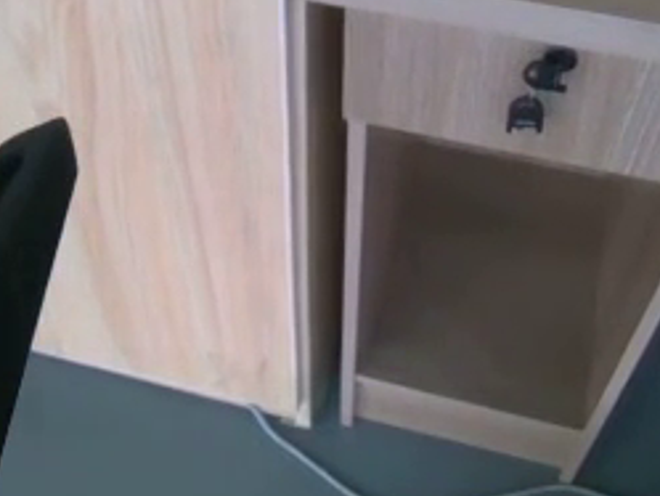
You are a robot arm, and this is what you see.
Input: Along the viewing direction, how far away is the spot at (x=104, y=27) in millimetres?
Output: ~585 mm
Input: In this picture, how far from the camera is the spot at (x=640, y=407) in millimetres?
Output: ~1042 mm
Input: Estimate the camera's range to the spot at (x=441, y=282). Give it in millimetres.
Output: ~1004 mm
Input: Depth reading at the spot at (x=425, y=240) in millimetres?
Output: ~1032 mm
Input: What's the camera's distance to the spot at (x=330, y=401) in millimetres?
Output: ~1035 mm
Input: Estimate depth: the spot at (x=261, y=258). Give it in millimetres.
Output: ~749 mm
